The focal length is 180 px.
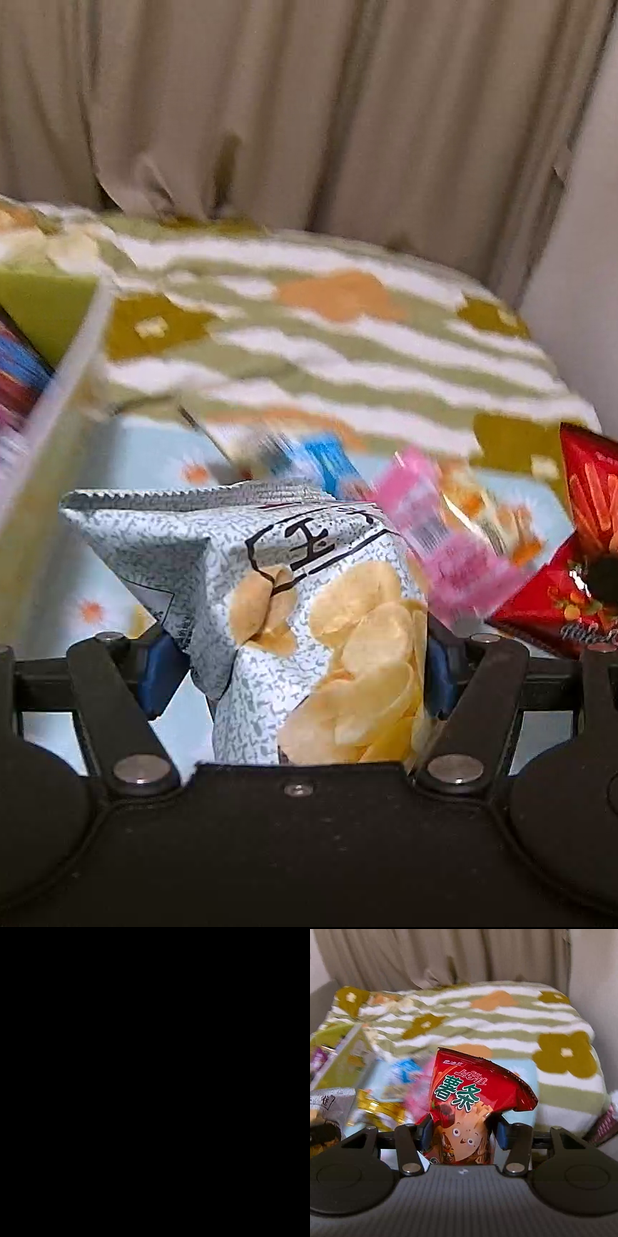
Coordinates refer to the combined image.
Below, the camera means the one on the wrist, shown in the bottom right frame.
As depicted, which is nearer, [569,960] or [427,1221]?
[427,1221]

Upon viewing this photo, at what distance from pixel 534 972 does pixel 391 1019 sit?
3.593 ft

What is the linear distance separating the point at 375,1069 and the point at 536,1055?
0.552m

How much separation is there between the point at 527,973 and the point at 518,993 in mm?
364

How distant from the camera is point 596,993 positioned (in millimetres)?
680

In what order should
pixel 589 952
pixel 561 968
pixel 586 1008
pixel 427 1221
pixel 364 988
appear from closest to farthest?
pixel 427 1221 < pixel 589 952 < pixel 586 1008 < pixel 561 968 < pixel 364 988

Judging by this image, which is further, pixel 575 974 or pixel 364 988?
pixel 364 988

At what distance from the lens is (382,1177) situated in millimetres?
49

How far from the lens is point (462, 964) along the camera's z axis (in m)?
1.102

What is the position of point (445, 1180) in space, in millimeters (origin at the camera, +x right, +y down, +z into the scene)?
(-6, 33, 53)

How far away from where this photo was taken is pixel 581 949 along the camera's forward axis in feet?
2.188

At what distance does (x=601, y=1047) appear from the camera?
0.736 m

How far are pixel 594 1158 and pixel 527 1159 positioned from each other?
0.098ft

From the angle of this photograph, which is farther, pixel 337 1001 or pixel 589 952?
pixel 337 1001

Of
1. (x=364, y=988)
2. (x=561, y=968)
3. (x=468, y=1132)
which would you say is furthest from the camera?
(x=364, y=988)

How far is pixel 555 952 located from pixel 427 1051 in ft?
3.887

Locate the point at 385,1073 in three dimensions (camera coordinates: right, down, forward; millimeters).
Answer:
(-199, -24, 419)

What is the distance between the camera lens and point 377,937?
939 mm

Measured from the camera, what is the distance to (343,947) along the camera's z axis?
95.2 cm

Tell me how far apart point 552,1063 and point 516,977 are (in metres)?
0.944

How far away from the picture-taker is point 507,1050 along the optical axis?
2.174ft

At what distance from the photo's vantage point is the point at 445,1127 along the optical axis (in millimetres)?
118

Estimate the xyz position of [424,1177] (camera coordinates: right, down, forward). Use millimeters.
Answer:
(-13, 32, 54)
